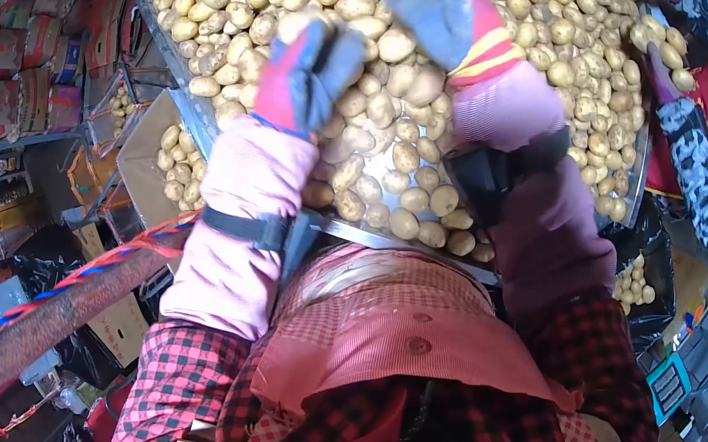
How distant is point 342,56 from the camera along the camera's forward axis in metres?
0.286

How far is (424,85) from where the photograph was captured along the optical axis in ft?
1.218

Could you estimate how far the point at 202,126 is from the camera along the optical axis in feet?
1.530

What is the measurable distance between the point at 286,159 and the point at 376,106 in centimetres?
19.2

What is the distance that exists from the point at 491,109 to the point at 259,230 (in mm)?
228

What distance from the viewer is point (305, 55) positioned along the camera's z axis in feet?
0.752

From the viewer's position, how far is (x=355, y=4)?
1.117ft

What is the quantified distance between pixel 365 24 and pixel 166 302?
415mm

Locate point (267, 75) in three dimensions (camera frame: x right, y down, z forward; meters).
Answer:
(-0.082, -0.138, 0.249)

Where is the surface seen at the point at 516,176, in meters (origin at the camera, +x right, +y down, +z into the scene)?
(0.129, -0.035, 0.209)

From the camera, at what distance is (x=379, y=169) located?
0.499 m

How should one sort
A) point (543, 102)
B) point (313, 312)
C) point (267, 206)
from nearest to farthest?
1. point (543, 102)
2. point (267, 206)
3. point (313, 312)

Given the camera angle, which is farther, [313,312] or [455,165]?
[313,312]

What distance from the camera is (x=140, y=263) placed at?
208mm

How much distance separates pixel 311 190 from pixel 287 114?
9.43 inches

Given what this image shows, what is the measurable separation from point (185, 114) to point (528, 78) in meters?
0.545

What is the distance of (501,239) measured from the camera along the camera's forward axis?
0.244 meters

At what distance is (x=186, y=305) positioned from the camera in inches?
9.68

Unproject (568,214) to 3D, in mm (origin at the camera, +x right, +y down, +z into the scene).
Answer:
(174, -4, 195)

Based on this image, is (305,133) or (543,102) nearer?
(543,102)

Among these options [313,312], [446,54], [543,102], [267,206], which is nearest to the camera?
[543,102]

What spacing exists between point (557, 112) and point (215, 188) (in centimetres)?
30.5
